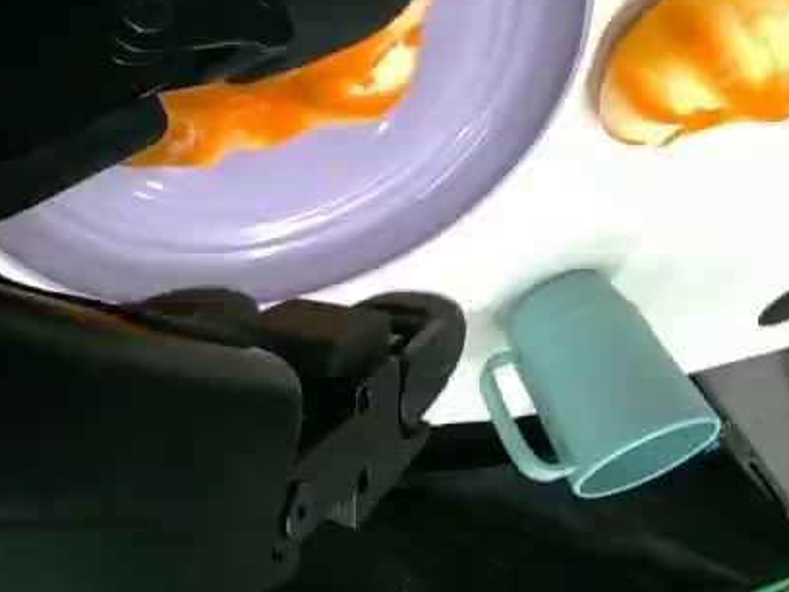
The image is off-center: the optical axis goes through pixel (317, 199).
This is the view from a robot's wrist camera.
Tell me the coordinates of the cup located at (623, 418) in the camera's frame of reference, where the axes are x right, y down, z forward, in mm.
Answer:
140, 101, 346
